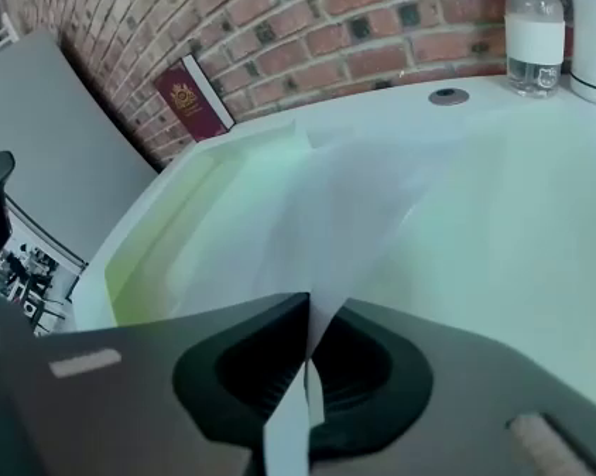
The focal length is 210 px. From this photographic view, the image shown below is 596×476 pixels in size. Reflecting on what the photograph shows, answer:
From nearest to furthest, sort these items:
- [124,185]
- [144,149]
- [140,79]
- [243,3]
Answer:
[243,3] < [140,79] < [124,185] < [144,149]

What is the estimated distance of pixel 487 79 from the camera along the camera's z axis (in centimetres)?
19.1

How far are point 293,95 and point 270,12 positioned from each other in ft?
0.570

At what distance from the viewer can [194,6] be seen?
25.0cm

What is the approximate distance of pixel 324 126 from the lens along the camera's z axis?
0.994ft

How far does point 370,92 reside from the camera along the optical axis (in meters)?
0.308

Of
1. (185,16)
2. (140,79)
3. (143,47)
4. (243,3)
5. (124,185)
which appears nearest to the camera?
(243,3)

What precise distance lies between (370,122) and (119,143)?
0.948 meters

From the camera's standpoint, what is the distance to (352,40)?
248 mm

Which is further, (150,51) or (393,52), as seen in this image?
(150,51)

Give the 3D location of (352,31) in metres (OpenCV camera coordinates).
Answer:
(0.086, -0.329, 0.235)

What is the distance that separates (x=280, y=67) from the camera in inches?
13.20

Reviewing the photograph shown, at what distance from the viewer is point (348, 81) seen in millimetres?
318

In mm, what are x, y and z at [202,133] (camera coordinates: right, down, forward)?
(-273, -280, 521)

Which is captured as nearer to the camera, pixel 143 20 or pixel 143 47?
pixel 143 20

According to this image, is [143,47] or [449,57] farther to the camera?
[143,47]

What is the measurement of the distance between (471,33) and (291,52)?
316mm

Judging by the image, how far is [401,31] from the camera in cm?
20.7

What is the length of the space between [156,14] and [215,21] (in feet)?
0.612

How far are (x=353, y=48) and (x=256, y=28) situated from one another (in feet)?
0.631

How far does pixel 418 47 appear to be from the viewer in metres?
0.218

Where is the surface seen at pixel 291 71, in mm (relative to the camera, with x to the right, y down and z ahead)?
(-17, -324, 337)

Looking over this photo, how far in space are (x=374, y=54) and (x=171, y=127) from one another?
0.695 m
